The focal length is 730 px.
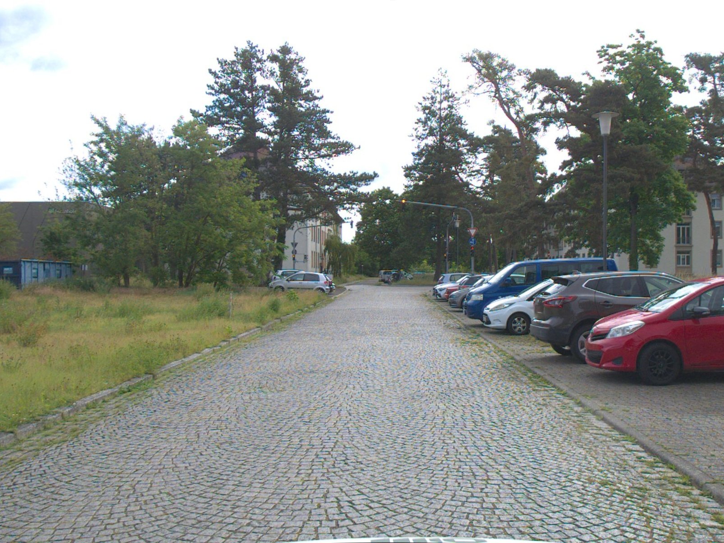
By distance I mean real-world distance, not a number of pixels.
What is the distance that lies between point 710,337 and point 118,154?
39.0 m

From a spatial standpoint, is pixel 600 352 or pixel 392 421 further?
pixel 600 352

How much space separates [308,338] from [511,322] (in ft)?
17.9

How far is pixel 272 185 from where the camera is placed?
61879mm

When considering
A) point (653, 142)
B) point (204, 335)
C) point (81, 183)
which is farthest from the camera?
point (653, 142)

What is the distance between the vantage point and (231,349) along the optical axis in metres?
15.9

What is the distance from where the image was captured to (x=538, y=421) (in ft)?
25.4

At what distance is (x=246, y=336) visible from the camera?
1846cm

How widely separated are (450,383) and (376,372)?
4.93ft

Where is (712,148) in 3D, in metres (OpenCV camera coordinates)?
(36.67, -12.29, 75.21)

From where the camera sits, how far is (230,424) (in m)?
7.67

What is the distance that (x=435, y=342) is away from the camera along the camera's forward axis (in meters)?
16.5

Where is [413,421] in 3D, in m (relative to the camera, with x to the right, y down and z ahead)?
(0.54, 1.50, 7.65)

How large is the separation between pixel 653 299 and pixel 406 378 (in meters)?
4.26

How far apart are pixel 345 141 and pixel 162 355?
2307 inches

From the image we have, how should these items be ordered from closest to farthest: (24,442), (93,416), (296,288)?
1. (24,442)
2. (93,416)
3. (296,288)

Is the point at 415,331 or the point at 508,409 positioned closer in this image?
the point at 508,409

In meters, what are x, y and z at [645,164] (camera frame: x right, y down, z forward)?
(17.81, -6.38, 45.17)

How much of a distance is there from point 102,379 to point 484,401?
17.4 feet

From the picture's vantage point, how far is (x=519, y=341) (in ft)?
57.3

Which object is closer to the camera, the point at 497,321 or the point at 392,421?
the point at 392,421

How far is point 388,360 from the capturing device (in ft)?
42.6

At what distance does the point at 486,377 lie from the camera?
11.1 m
